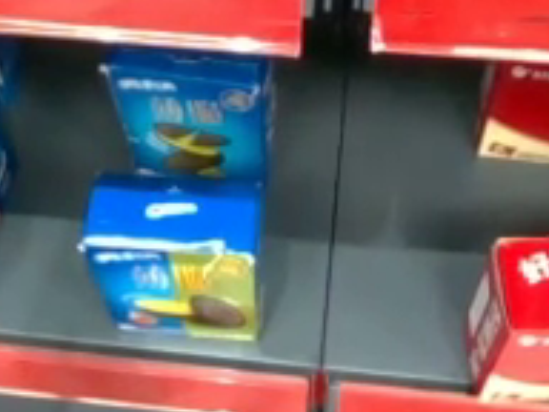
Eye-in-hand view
I'd like the distance from the camera to pixel <478, 113>.
A: 27 cm
B: 43 cm
C: 66 cm

C

What is the Euclidean distance between pixel <490, 178> and pixel <478, 113>?
A: 5 cm
B: 8 cm

A

Find the distance between pixel <327, 267> and pixel <315, 184>.
A: 7 cm
B: 14 cm

A

What is the distance between the camera and pixel <315, 184>?
A: 44 cm
B: 68 cm

B

